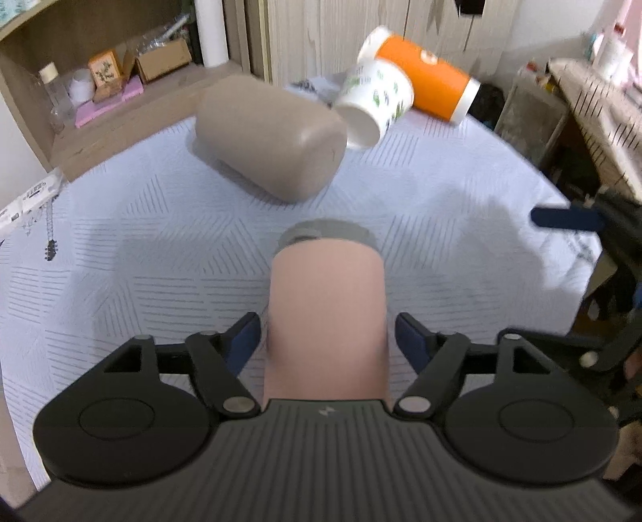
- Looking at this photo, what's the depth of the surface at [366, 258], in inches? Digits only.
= 5.3
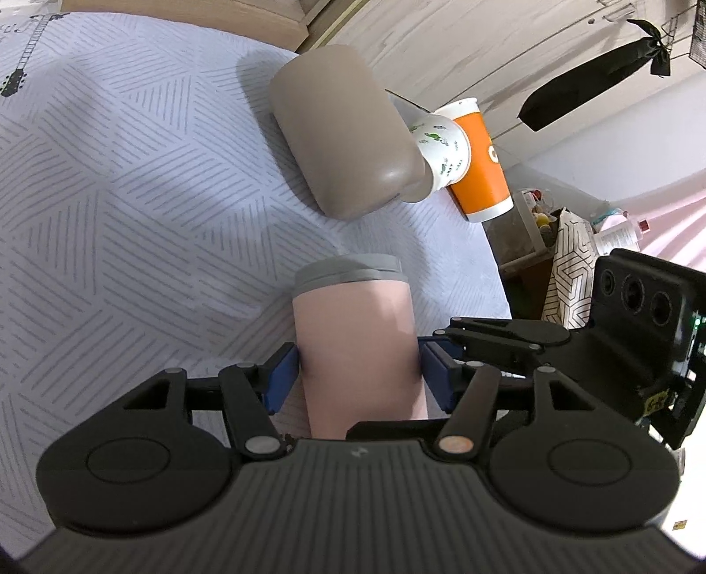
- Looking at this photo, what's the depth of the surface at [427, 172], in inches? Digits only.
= 10.0
